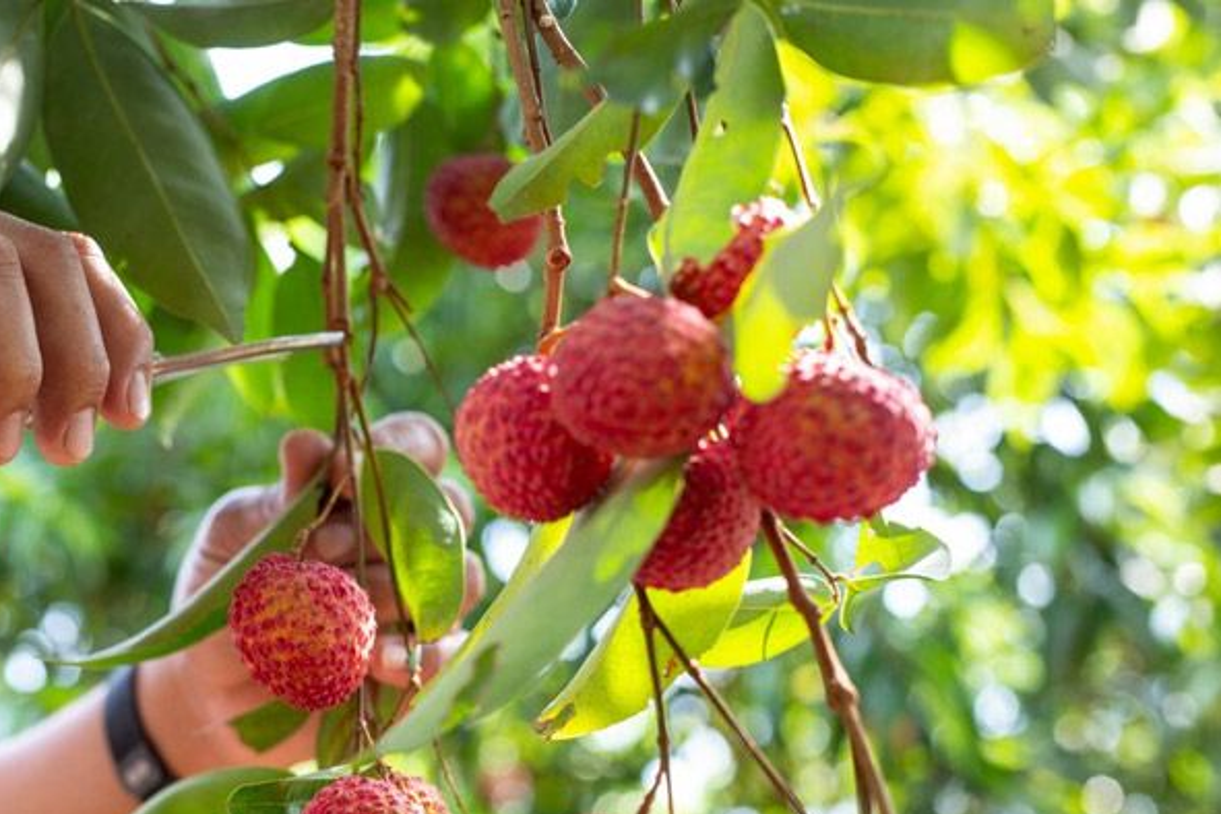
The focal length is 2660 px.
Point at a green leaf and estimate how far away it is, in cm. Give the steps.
Location: (544, 608)
Edge pixels: (401, 750), (674, 467)
Size in the image = sqrt((674 - 401)^2 + (750 - 467)^2) = 393 px
Physical size: about 6.5 cm
Distance = focal length * physical size / size in the image = 2660 * 6.5 / 393 = 44.0 cm
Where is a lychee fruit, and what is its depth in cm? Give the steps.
Location: (835, 441)
Edge pixels: (738, 461), (930, 418)
Size in the image = sqrt((930 - 738)^2 + (461 - 418)^2) = 197 px
Physical size: about 3.2 cm
Distance = focal length * physical size / size in the image = 2660 * 3.2 / 197 = 43.2 cm
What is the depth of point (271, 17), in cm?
65.6
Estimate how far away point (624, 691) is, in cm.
55.1
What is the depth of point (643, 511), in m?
0.438
